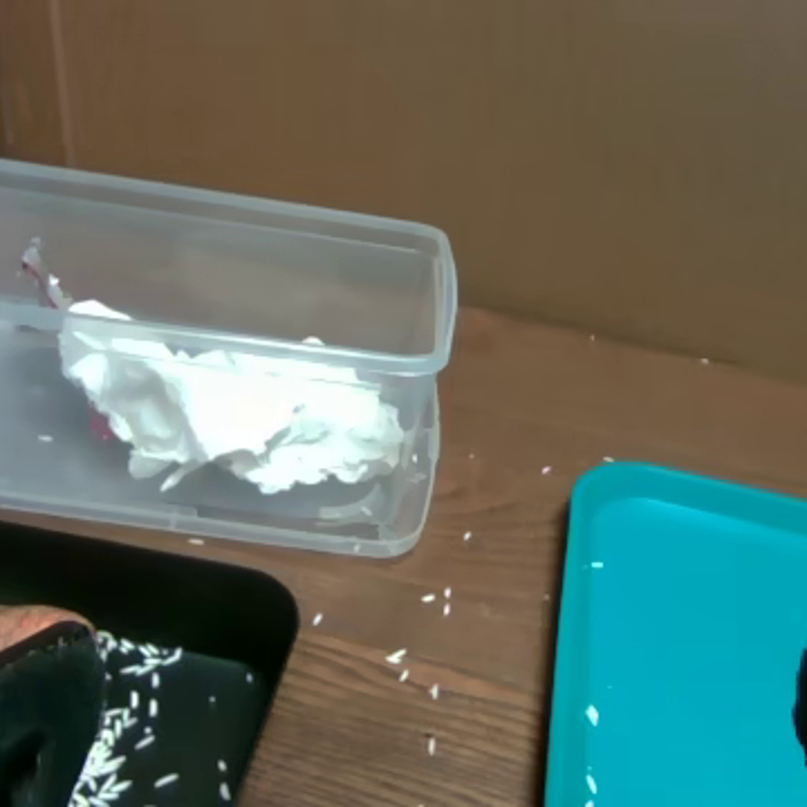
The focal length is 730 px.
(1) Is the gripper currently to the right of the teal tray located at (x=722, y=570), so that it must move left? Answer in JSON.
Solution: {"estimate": false}
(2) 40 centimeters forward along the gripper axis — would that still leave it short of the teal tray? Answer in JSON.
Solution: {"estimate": false}
